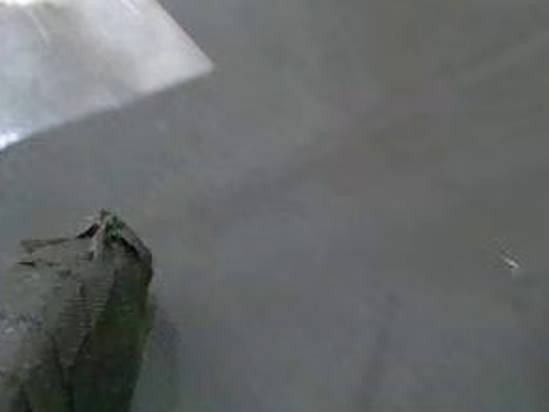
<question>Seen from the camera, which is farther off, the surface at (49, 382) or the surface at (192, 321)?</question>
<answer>surface at (192, 321)</answer>
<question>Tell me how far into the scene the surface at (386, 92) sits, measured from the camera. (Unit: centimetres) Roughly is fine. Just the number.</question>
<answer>17</answer>
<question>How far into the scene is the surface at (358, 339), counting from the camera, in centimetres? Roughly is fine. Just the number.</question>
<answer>11</answer>
